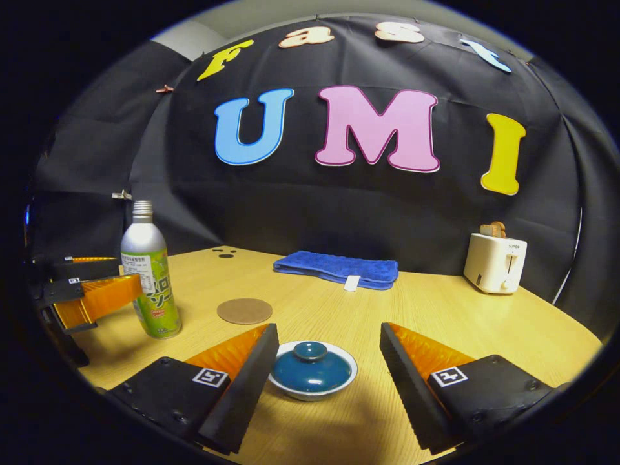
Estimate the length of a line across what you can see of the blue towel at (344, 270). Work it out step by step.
Actual size ≈ 36.4 cm
Opposite edges: (274, 262), (396, 276)
Size in pixels = √((396 − 274)² + (276 − 262)²) = 123 px
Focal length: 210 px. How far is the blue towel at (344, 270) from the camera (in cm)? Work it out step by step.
Depth = focal length × actual size / size in pixels = 210 × 36.4 / 123 = 62.1 cm
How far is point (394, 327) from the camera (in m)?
0.135
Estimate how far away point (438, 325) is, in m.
0.306
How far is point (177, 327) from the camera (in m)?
0.204
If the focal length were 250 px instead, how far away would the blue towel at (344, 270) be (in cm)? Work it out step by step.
Depth = focal length × actual size / size in pixels = 250 × 36.4 / 123 = 74.0 cm
